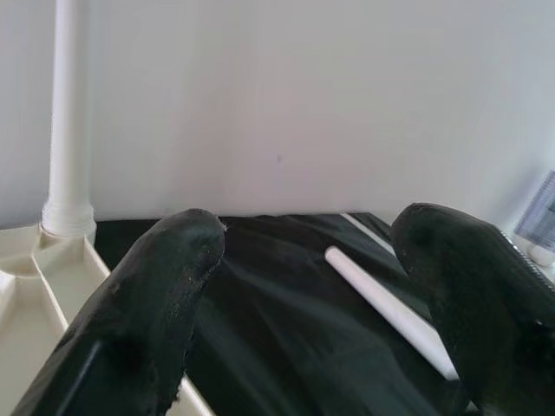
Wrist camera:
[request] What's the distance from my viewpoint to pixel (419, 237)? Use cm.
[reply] 8.7
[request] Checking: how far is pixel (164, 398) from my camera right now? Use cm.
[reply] 6.8
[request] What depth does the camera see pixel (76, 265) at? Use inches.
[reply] 14.4
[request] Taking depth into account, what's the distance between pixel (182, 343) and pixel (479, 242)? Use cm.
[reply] 6.5
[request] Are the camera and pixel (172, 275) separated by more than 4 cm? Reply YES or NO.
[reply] YES
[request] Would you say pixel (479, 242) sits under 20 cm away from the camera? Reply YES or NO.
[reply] YES
